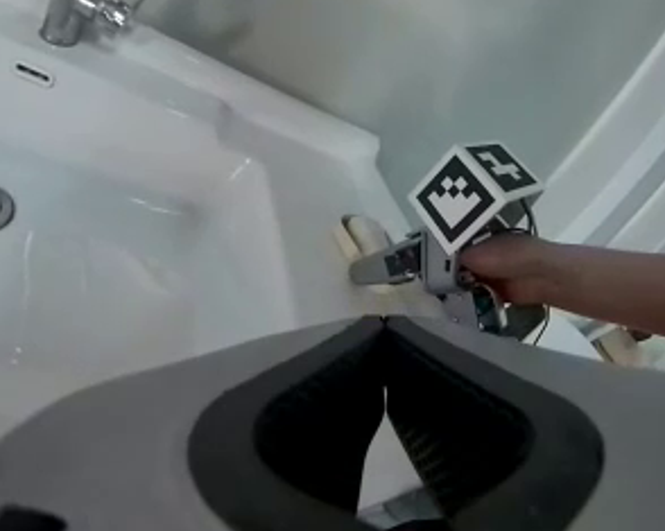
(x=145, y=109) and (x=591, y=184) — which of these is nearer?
(x=145, y=109)

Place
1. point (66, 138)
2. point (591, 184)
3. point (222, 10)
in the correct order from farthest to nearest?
point (591, 184)
point (222, 10)
point (66, 138)

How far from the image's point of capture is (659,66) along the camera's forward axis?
69.1cm

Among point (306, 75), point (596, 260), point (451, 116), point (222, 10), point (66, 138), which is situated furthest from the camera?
point (451, 116)

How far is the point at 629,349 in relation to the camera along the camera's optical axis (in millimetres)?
1637

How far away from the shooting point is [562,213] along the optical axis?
1.036m

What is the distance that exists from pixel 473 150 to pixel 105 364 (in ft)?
1.261

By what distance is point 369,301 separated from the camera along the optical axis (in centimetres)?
37.4

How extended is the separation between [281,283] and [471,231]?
180mm

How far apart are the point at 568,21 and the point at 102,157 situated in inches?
40.06

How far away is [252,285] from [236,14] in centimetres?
45.8

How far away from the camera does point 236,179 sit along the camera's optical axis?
0.436 meters

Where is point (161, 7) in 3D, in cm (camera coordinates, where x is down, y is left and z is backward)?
(-40.2, 30.6, -43.7)

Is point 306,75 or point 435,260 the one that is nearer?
point 435,260

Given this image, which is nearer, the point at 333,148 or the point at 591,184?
the point at 333,148

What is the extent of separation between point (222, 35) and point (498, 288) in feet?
1.901

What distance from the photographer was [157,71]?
1.282 feet

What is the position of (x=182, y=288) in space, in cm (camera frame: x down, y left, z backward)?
(3.2, 17.5, -40.4)

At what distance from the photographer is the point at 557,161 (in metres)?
0.978

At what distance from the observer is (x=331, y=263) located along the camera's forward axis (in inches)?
15.25

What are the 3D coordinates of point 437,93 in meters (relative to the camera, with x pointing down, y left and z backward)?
(-0.382, -0.237, -0.676)

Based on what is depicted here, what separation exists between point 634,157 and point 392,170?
840 millimetres

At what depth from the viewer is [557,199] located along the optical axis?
41.10 inches
